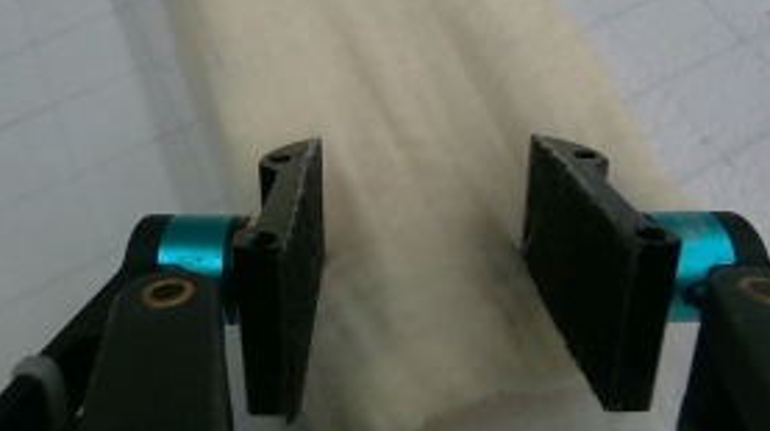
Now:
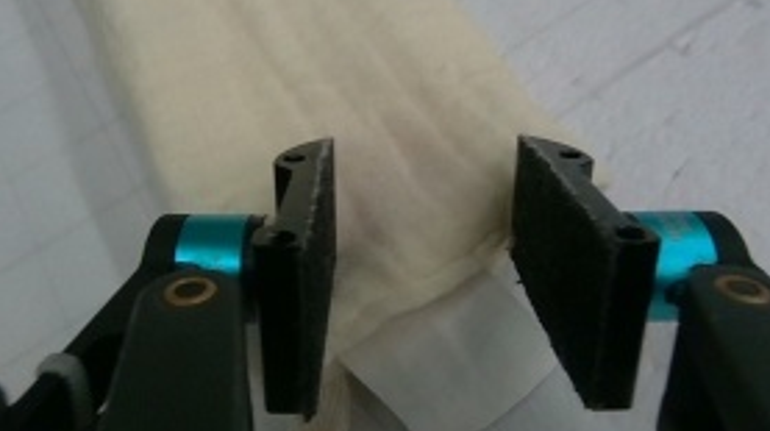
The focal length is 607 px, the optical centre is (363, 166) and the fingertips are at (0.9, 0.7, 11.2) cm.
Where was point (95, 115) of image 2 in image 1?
[173, 113]
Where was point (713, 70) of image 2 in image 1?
out of view
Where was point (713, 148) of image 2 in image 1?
out of view
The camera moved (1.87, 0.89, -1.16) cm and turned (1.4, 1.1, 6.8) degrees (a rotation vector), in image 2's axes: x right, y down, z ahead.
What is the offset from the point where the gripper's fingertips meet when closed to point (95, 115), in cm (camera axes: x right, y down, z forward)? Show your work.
Match in image 1: (173, 113)
Lens distortion: small
Corrected for the turn = (173, 113) rotated by (-1.4, -1.1, -6.8) degrees = (156, 151)
Disparity in x = 156 - 95 = 61 px
Pixels from centre = 156 - 363 = -207 px
Depth = (focal length * move right - pixels from centre * move ahead) / disparity = (607 * 1.87 - (-207) * (-1.16)) / 61 = (1135.09 - 240.12) / 61 = 894.97 / 61 = 14.7 cm
Right of the camera = (x - centre x) * depth / focal length = (95 - 363) * 14.7 / 607 = -6.5 cm
Down from the camera = (y - centre y) * depth / focal length = (115 - 166) * 14.7 / 607 = -1.2 cm
Offset = (right, down, depth) - fingertips = (-6.5, -1.2, 14.7) - (0.9, 0.7, 11.2) = (-7.4, -1.9, 3.5) cm
Between the fingers? no
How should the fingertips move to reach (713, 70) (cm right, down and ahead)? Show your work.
Match in image 1: out of view, so can't triangulate
Depth: about 13.5 cm
Right of the camera = (x - centre x) * depth / focal length = (713 - 363) * 13.5 / 607 = 7.8 cm
Down from the camera = (y - centre y) * depth / focal length = (70 - 166) * 13.5 / 607 = -2.1 cm
Offset = (right, down, depth) - fingertips = (7.8, -2.1, 13.5) - (0.9, 0.7, 11.2) = (6.9, -2.8, 2.3) cm
Between the fingers? no
